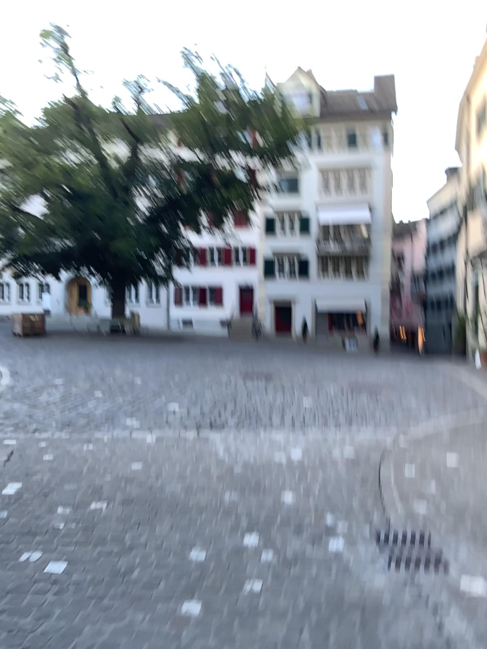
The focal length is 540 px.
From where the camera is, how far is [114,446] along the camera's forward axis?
4.98 meters

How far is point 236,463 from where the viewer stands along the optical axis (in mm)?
4551

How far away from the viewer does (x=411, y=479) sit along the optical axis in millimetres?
4148

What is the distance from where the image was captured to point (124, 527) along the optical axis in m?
3.29

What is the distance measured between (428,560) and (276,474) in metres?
1.55

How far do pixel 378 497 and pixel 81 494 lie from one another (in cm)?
210

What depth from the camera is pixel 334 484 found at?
4094mm

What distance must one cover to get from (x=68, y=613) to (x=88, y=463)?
2.15 metres

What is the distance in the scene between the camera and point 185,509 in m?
3.59

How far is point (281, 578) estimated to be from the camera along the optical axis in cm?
274

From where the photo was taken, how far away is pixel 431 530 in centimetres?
333

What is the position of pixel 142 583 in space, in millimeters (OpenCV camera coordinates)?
(-493, 1303, 2654)

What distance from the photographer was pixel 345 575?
2.78m

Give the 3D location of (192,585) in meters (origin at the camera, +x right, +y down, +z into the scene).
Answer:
(-0.24, 1.31, 2.64)

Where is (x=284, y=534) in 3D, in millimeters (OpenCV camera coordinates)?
(250, 1306, 3248)
